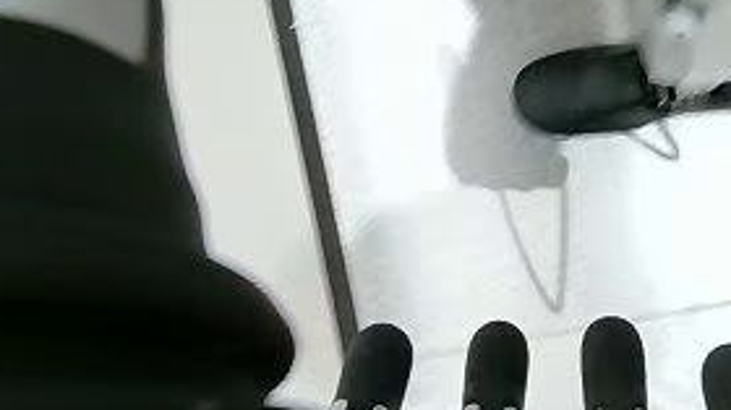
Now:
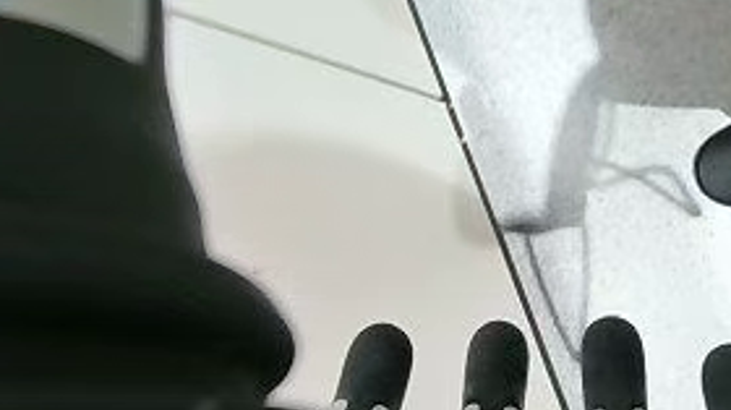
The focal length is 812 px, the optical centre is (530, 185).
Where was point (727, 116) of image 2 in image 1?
[551, 46]
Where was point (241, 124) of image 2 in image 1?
out of view
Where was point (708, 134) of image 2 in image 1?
[535, 61]
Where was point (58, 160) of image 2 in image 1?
on the gripper
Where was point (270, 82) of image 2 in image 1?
out of view
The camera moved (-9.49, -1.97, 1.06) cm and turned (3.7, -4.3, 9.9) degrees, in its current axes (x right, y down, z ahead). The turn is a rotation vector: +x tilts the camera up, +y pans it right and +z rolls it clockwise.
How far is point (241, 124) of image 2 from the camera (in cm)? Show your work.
Same point in image 1: out of view, so can't triangulate
Depth ≈ 31.1 cm
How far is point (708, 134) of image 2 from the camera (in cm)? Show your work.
Same point in image 1: (535, 61)
Lens distortion: small
Without the rotation = (535, 61) rotated by (-3.7, 4.3, -9.9) degrees = (579, 109)
Parallax in x = 579 - 708 = -129 px
Pixels from centre = 579 - 530 = 49 px
Depth = (focal length × move right - pixels from centre × move ahead) / parallax = (812 × (-9.49) - 49 × 1.06) / (-129) = (-7705.88 - 51.94) / (-129) = -7757.82 / (-129) = 60.1 cm
